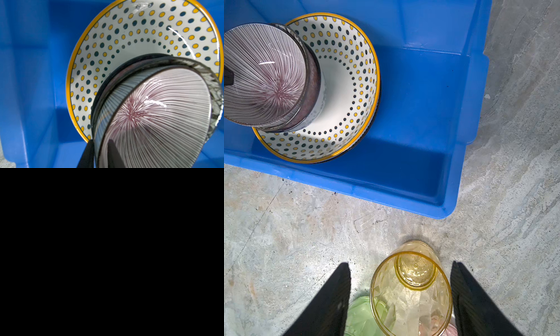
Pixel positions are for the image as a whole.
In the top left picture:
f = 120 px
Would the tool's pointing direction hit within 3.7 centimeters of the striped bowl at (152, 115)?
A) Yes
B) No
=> B
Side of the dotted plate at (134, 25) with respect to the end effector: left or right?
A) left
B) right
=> B
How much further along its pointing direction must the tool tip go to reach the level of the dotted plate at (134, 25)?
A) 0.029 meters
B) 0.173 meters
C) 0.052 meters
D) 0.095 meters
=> D
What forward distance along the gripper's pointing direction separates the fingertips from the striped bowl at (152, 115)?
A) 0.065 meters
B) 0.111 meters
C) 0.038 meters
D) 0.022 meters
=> C
